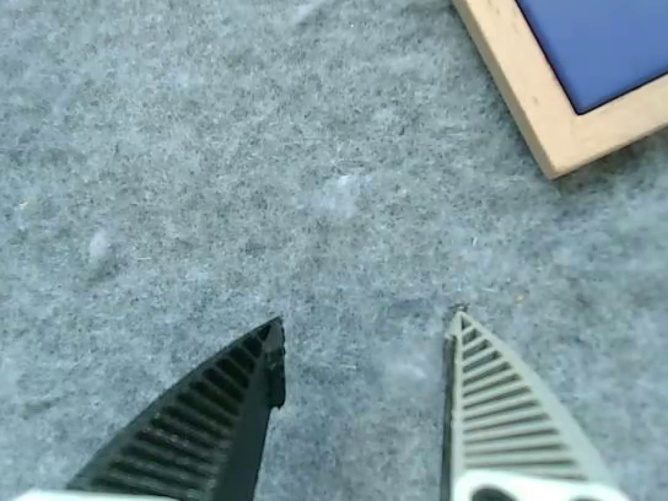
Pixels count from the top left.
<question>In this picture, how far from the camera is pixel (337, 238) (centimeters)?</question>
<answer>13.7</answer>
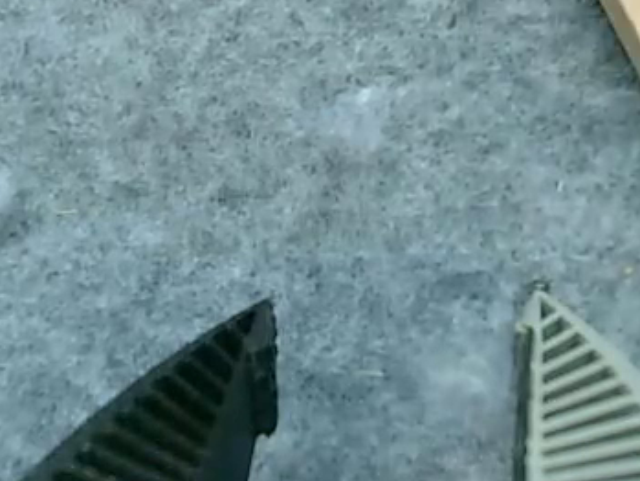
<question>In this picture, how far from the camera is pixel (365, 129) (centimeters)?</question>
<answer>13.6</answer>
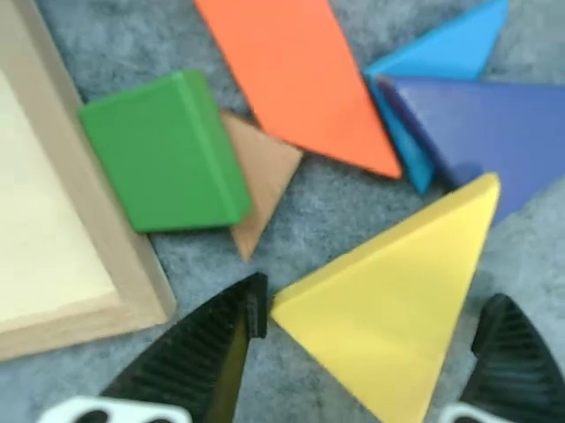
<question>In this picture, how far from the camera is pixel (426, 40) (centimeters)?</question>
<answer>8.5</answer>
